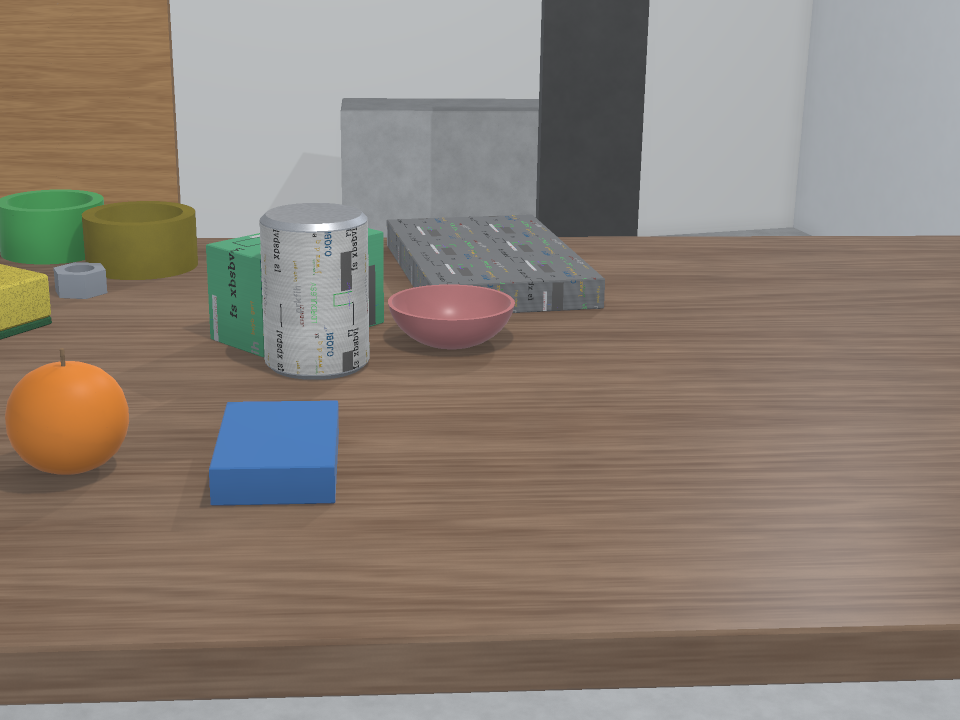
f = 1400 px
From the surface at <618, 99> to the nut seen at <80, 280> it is 2.59 metres.
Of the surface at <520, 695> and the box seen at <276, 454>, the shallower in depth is the box seen at <276, 454>.
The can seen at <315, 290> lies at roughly 0.94 metres from the camera.
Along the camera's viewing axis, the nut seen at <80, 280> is 1.14 metres out.
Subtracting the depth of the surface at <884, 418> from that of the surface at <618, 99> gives 2.65 metres.
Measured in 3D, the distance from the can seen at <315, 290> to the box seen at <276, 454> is 0.19 metres.
